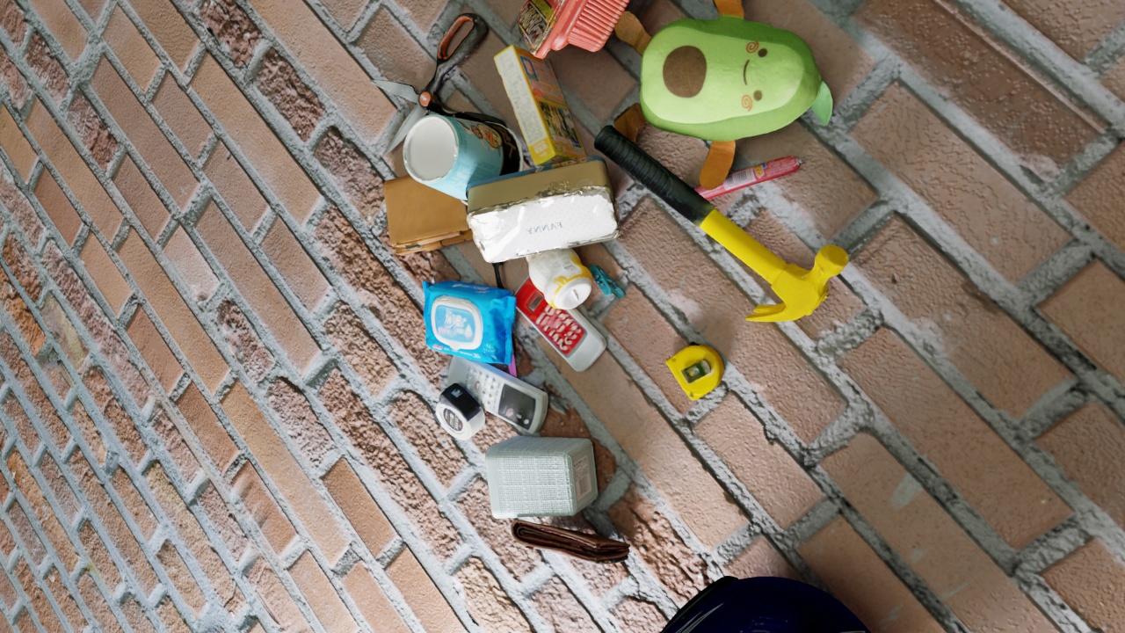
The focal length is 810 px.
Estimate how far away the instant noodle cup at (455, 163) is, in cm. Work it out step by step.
Endpoints: (402, 158), (522, 158)
Real size ≈ 14.3 cm
Apparent size = 522 − 402 = 120 px
Distance = focal length × real size ÷ apparent size = 810 × 14.3 ÷ 120 = 96.5 cm
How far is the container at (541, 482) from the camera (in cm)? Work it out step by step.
Endpoints: (486, 478), (596, 478)
Real size ≈ 13.6 cm
Apparent size = 596 − 486 = 110 px
Distance = focal length × real size ÷ apparent size = 810 × 13.6 ÷ 110 = 100.1 cm
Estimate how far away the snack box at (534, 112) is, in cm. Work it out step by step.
Endpoints: (513, 45), (559, 162)
Real size ≈ 14.8 cm
Apparent size = √((559 − 513)² + (162 − 45)²) = 126 px
Distance = focal length × real size ÷ apparent size = 810 × 14.8 ÷ 126 = 95.1 cm
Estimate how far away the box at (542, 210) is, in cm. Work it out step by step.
Endpoints: (468, 225), (612, 196)
Real size ≈ 16.9 cm
Apparent size = √((612 − 468)² + (225 − 196)²) = 147 px
Distance = focal length × real size ÷ apparent size = 810 × 16.9 ÷ 147 = 93.1 cm
